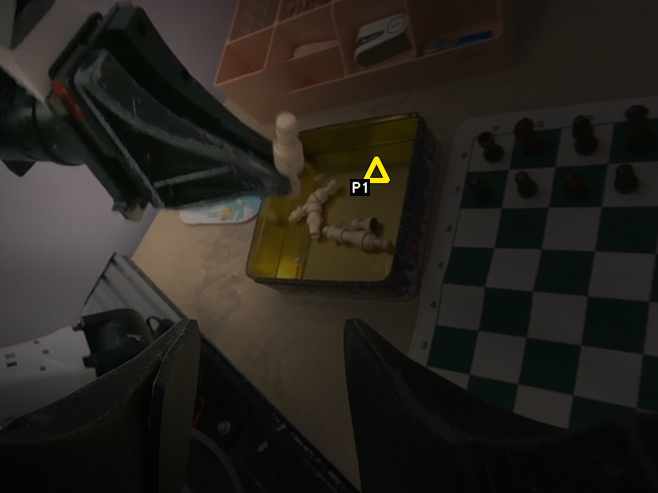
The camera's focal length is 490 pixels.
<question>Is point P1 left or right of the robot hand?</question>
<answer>Right, judging by the image.</answer>
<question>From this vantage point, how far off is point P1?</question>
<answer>Roughly 51.4 centimeters from the viewpoint.</answer>
